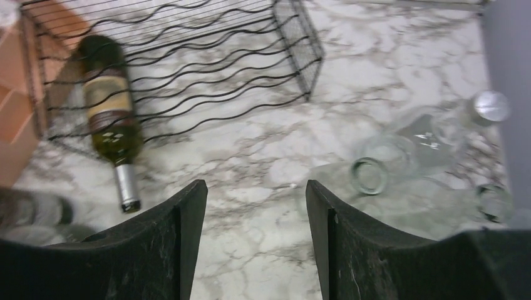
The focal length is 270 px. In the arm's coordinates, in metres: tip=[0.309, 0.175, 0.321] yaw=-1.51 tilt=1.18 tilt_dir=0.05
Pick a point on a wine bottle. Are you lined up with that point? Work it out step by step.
Wine bottle: at (108, 103)
Where the gripper would land if it went straight down: (261, 220)
Offset right in the image ≈ -0.229 m
Offset up in the image ≈ 0.163 m
Image right, in the arm's axes = (cos(yaw), sin(yaw)) = (cos(-1.51), sin(-1.51)) = (0.061, -0.998)
Image up, in the arm's axes = (-sin(yaw), cos(yaw)) = (0.998, 0.061)
Move = offset right × image right + offset up × image up = -0.229 × (0.061, -0.998) + 0.163 × (0.998, 0.061) = (0.149, 0.238) m
New position = tip + move = (0.309, 0.175) + (0.149, 0.238) = (0.458, 0.413) m
Distance to move = √(0.149² + 0.238²) = 0.281 m
Lined up (within 0.02 m)? 0.281 ≥ 0.02, so no
